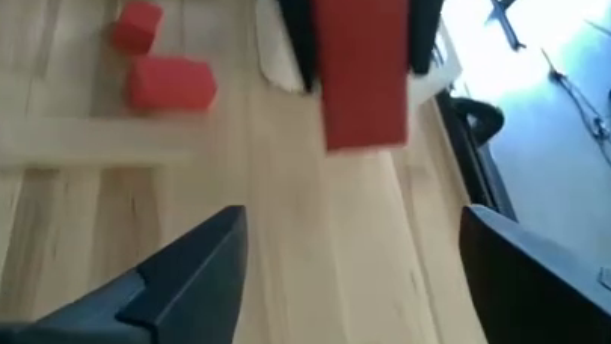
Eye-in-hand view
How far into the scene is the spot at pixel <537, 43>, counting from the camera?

Approximately 3234 mm

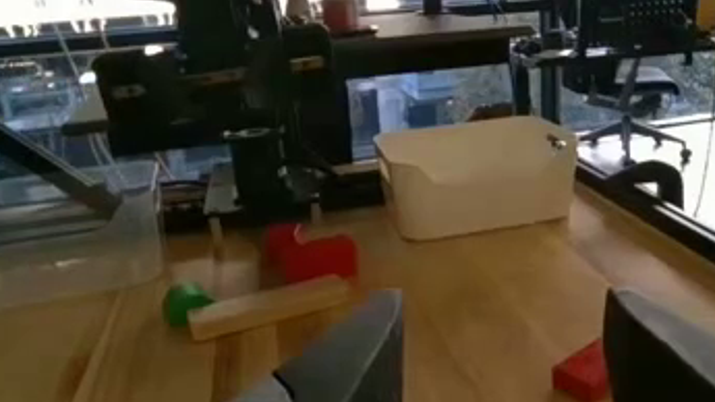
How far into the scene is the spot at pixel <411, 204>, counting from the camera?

Approximately 652 mm

